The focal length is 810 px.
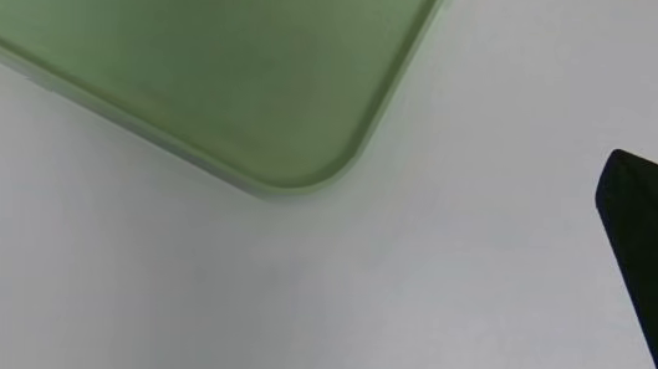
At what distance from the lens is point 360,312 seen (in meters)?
0.354

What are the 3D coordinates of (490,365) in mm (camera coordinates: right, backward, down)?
(67, -355, 78)

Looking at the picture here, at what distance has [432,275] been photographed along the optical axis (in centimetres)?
35.8

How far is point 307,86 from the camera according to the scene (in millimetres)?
362

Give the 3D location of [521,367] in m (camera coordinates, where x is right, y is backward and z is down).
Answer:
(0.080, -0.356, 0.078)

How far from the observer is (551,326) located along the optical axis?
358 mm

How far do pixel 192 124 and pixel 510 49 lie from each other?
5.67 inches

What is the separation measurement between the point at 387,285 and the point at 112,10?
17.4cm

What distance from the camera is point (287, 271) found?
35.5 centimetres

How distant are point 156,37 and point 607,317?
0.758 feet

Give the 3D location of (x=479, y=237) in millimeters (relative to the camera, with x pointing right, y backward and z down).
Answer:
(63, -361, 24)

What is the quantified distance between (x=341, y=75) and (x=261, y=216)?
0.072 m

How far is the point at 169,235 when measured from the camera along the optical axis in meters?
0.354

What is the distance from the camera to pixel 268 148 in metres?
0.358

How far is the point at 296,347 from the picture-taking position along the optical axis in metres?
0.351

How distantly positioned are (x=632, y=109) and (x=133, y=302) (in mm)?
233

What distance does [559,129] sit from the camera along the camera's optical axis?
0.368 meters

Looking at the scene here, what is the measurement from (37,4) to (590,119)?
25.1 centimetres
